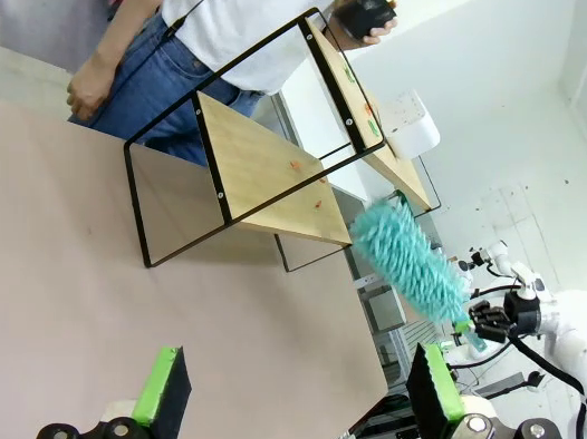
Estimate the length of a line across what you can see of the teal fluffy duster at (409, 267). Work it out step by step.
Physical size ≈ 9.2 cm
Opposite edges: (389, 282), (431, 251)
Apparent size = √((431 - 389)² + (282 - 251)²) = 52 px
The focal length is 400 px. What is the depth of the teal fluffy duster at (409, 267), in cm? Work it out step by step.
Depth = focal length · physical size / apparent size = 400 · 9.2 / 52 = 70.8 cm
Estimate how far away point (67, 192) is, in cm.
47.4
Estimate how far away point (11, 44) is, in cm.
115.9
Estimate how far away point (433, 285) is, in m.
0.676
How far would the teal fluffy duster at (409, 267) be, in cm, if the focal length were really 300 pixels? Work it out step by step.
Depth = focal length · physical size / apparent size = 300 · 9.2 / 52 = 53.1 cm
